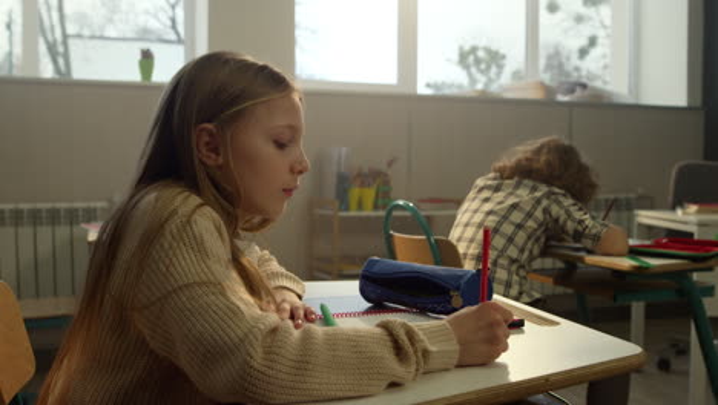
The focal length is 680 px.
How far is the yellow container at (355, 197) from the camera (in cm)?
368.8
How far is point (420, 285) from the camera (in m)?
1.23
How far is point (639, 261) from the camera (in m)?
2.18
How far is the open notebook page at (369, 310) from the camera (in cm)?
122.9
